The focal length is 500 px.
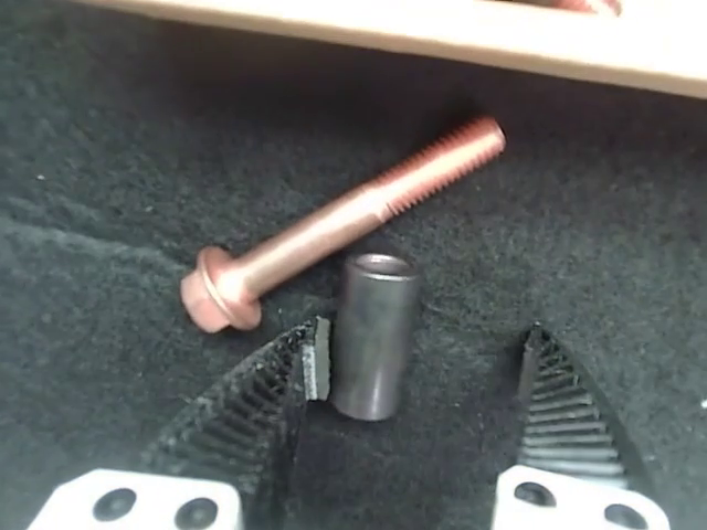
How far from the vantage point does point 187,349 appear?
0.485ft

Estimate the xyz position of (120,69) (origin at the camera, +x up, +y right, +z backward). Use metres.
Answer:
(0.048, -0.059, -0.128)

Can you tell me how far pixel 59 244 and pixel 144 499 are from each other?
3.77 inches

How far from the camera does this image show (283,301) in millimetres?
141

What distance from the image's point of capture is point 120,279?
0.144m

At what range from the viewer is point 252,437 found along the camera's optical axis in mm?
93

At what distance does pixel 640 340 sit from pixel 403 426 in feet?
0.226

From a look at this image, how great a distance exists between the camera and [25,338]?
0.152 m

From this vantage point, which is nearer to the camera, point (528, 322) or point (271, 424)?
point (271, 424)

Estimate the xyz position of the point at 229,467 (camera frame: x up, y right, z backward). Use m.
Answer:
(-0.036, -0.021, -0.086)

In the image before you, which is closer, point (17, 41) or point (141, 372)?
point (17, 41)

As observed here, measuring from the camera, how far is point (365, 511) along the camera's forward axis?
0.517 ft

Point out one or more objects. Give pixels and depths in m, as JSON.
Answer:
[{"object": "loose sleeve", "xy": [375, 337], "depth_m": 0.126}, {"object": "loose bolt", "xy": [333, 232], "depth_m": 0.124}]

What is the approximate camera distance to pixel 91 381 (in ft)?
0.506

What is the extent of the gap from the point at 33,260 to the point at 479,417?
5.38 inches

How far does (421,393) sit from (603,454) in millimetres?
66

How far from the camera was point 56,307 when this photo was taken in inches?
5.85
